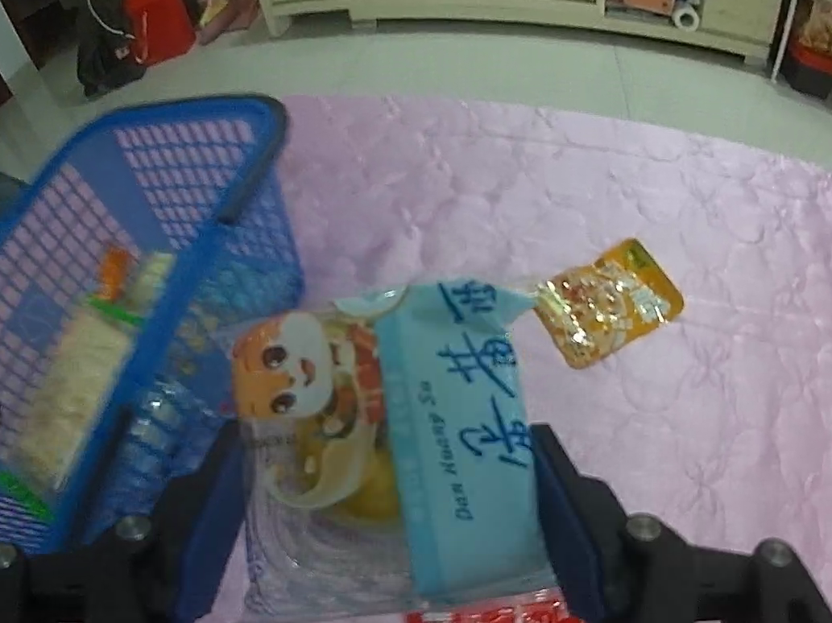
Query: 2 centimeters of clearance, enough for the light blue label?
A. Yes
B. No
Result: B
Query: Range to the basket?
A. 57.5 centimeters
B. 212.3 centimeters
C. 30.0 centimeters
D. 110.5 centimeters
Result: C
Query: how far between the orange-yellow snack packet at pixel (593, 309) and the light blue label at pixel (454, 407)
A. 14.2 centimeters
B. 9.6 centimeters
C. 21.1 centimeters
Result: C
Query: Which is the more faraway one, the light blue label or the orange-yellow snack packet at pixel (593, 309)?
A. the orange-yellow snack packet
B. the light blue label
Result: A
